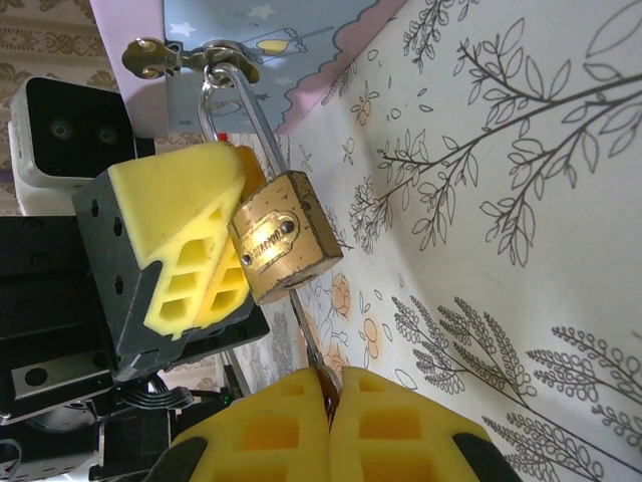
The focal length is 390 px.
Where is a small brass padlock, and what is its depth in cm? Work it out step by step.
Position in the image: (282, 235)
Endpoints: (259, 191), (302, 284)
Span in pixels = sqrt((302 - 259)^2 + (284 - 191)^2) = 102 px
Real span: about 2.8 cm
Distance from the camera = focal length * real span / span in pixels = 390 * 2.8 / 102 = 10.7 cm
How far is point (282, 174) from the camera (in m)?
0.104
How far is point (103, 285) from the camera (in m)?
0.124
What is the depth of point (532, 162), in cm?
6.9
